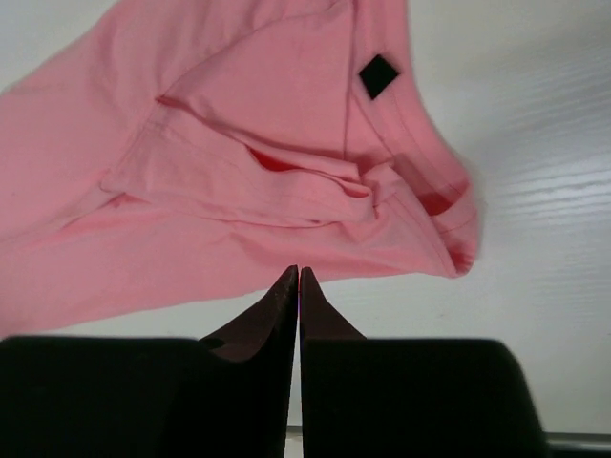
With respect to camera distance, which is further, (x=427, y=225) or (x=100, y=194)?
(x=100, y=194)

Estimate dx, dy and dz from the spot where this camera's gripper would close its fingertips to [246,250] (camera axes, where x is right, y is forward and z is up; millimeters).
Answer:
(-45, 136, 1)

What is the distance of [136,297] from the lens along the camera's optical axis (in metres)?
0.347

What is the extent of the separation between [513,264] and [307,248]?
0.134m

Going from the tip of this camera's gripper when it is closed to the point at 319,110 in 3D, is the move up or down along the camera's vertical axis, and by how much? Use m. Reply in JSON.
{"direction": "up", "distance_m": 0.088}

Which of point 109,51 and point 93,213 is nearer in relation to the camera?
point 109,51

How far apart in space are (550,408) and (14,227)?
19.05 inches

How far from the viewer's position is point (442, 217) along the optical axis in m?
0.228

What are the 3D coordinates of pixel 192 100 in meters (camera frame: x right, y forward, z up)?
(-0.078, 0.240, 0.081)

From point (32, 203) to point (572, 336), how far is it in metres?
0.436

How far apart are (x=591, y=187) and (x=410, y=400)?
22.4 centimetres

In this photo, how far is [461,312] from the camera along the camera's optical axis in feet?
0.847

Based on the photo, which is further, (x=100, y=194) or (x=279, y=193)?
(x=100, y=194)

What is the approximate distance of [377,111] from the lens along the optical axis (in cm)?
21.2

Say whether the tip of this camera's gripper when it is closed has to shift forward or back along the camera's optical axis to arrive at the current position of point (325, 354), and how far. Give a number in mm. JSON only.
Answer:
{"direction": "back", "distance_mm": 116}

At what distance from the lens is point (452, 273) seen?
0.780ft

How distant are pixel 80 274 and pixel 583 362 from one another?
0.419 m

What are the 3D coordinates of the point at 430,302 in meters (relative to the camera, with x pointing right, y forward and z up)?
(0.081, 0.261, -0.054)

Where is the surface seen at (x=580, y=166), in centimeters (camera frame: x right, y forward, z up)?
(14.1, 19.6, 3.2)

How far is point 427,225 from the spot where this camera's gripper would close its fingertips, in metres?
0.112

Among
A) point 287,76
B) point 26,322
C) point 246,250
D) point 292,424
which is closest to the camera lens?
point 292,424

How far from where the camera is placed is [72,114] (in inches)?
10.67

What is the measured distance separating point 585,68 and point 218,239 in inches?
9.70

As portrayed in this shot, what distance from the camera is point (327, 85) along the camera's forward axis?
0.213m

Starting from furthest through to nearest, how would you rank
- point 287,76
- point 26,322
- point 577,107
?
1. point 26,322
2. point 287,76
3. point 577,107

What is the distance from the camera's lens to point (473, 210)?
8.74 inches

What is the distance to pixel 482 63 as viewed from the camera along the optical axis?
18.7cm
